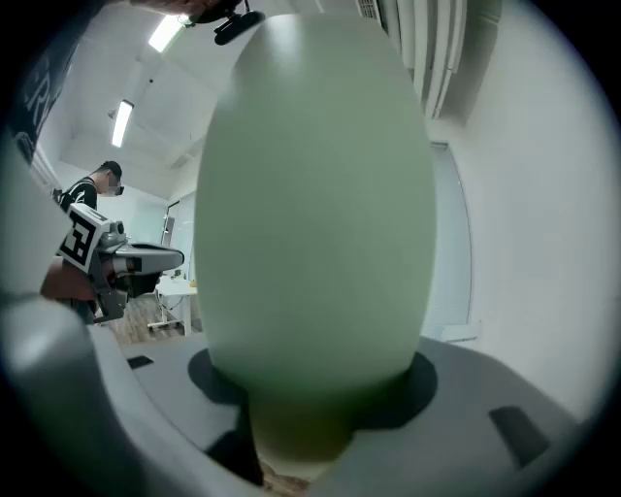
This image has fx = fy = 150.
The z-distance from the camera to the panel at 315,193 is 48 millimeters.
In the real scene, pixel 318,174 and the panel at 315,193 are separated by 7 millimeters, point to point.
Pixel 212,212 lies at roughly 48 millimeters from the camera.
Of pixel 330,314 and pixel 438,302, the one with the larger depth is pixel 438,302.
